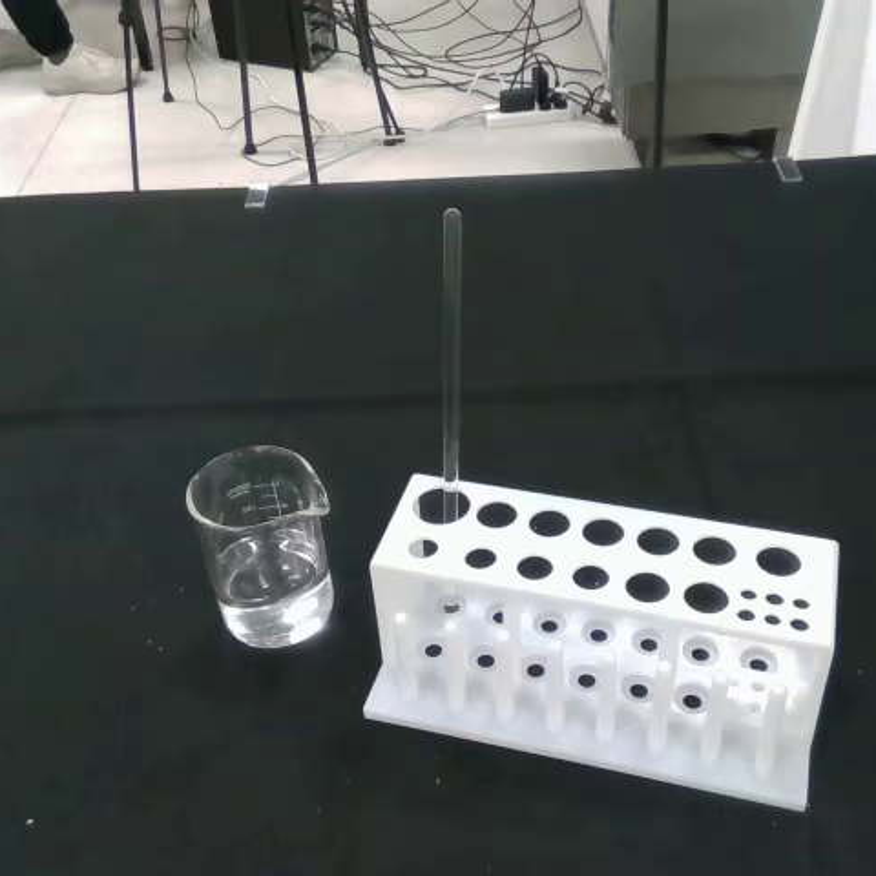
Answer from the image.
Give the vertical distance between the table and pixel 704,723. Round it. 2 cm.
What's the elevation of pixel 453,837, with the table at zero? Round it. 0 cm.
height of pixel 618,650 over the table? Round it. 6 cm.
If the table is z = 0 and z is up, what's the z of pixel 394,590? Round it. 7 cm.
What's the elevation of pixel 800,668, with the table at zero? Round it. 7 cm.
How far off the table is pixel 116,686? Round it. 0 cm.
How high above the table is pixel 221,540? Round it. 9 cm.
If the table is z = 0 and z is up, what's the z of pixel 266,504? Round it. 6 cm.
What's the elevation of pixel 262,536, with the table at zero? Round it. 9 cm.
